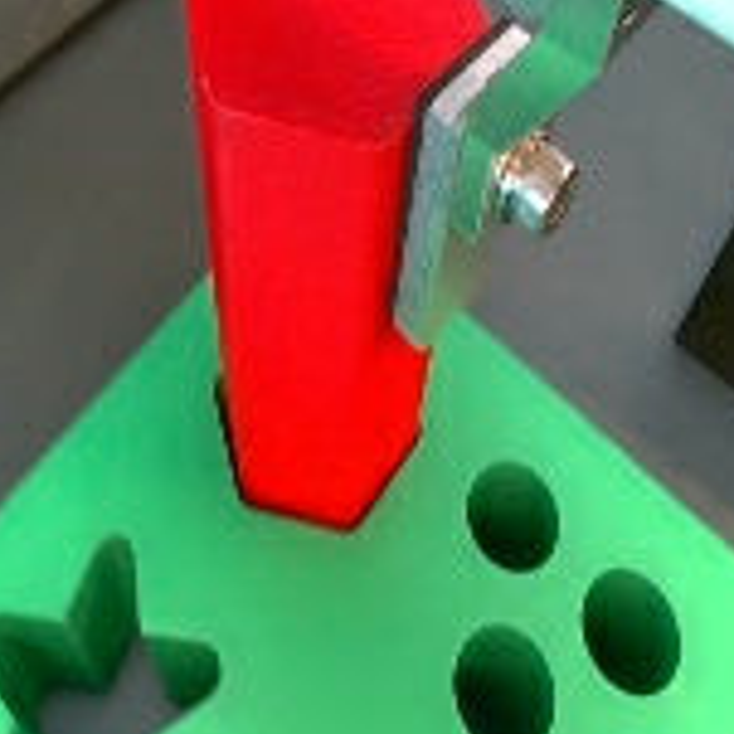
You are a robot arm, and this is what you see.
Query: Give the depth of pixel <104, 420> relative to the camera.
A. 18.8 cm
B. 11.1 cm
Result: A. 18.8 cm
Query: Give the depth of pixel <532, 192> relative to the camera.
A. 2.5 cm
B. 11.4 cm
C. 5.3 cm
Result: B. 11.4 cm
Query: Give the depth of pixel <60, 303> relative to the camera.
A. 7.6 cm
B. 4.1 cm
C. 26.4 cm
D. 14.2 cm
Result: C. 26.4 cm
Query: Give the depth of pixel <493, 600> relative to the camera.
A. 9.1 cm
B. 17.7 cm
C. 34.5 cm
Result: B. 17.7 cm
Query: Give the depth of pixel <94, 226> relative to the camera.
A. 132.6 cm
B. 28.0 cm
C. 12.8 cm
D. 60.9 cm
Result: B. 28.0 cm
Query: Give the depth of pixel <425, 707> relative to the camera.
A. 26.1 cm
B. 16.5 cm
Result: B. 16.5 cm
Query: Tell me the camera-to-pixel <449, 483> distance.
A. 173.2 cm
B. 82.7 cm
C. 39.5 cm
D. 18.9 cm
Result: D. 18.9 cm
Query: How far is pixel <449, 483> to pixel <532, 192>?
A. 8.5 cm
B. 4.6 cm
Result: A. 8.5 cm
